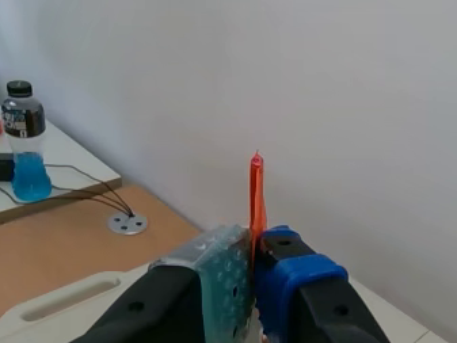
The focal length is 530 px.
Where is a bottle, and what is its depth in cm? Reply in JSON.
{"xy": [22, 110], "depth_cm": 92.2}
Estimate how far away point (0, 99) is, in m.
1.402
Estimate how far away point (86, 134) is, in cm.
123.0
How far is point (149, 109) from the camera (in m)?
1.035
